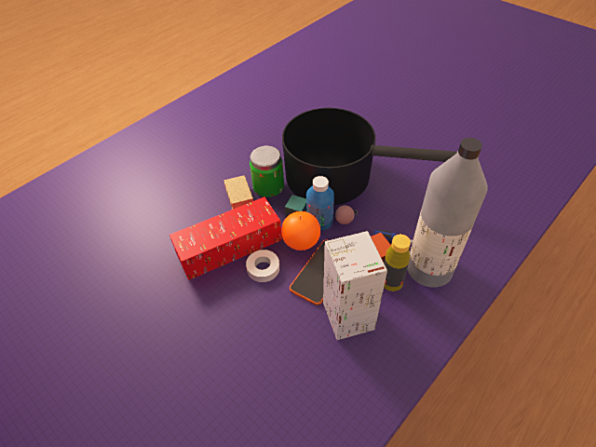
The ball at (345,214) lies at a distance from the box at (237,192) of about 23.9 cm.
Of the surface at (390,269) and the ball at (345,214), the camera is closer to the surface at (390,269).
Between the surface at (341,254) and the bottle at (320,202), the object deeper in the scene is the bottle at (320,202).
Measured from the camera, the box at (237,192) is 100.4 cm away.
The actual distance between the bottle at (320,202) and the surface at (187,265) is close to 28.1 cm.
